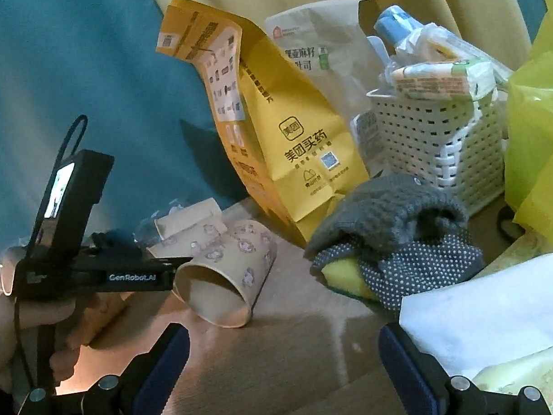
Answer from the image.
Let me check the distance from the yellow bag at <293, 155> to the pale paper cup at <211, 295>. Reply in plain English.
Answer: It's about 14.8cm.
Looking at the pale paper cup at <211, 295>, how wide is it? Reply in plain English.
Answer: About 5.9cm, judging by the image.
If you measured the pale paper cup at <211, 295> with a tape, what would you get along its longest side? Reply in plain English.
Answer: close to 10.0cm
